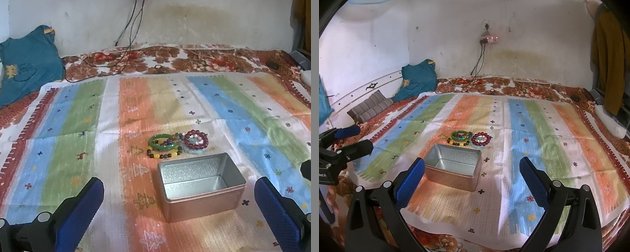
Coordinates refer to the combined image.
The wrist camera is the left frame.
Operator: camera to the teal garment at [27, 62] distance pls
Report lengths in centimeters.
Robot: about 80.7 cm
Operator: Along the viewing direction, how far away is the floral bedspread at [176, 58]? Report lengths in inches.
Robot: about 39.4 in
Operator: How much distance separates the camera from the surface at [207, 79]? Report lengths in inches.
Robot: about 32.8 in
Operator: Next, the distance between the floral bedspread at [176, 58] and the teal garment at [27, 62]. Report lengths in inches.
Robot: about 33.7 in
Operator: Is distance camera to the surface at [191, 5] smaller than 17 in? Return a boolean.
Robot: false
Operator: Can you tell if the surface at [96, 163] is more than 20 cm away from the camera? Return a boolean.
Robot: true
